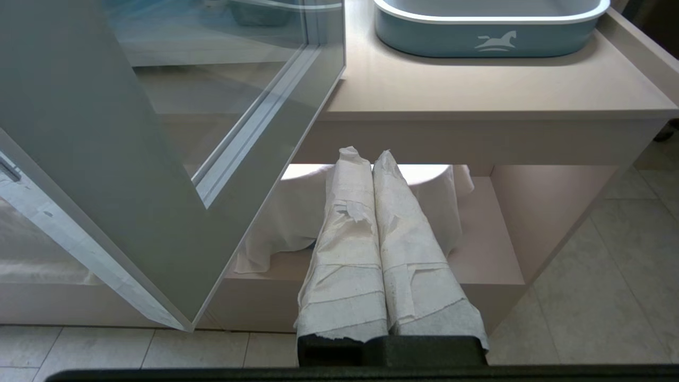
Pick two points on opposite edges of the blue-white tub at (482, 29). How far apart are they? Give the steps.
Actual size ≈ 32.0 cm
Edges: (374, 29), (594, 29)
Size in the image = 594 - 374 = 220 px
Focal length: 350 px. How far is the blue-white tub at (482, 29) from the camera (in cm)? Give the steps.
Distance from the camera = focal length * actual size / size in the image = 350 * 32.0 / 220 = 50.9 cm
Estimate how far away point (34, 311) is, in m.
1.055
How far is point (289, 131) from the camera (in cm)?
34.2
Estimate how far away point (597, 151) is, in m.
0.491
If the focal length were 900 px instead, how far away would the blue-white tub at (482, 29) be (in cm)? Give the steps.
Distance from the camera = focal length * actual size / size in the image = 900 * 32.0 / 220 = 130.9 cm
